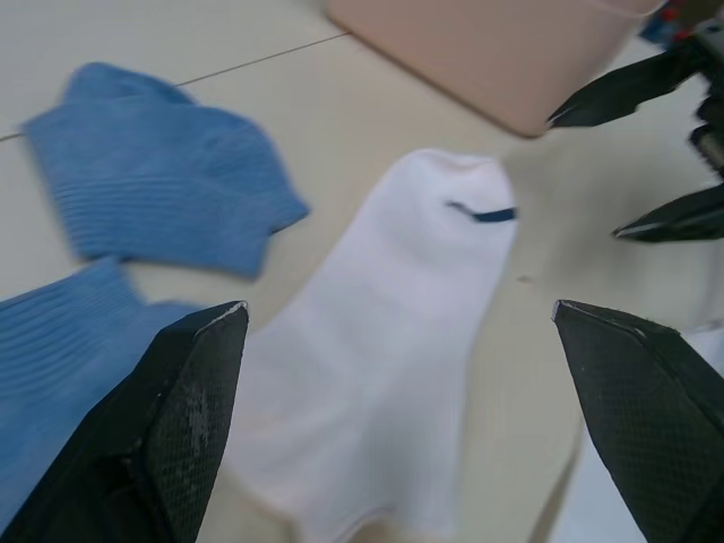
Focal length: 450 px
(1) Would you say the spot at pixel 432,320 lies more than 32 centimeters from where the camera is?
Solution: no
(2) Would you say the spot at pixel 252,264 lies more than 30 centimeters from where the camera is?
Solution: no
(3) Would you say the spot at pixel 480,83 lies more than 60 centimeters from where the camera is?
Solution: no
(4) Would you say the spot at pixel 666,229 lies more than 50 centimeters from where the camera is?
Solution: no
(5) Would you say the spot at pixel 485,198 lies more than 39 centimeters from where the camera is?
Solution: no
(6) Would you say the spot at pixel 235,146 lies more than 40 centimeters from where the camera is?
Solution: no
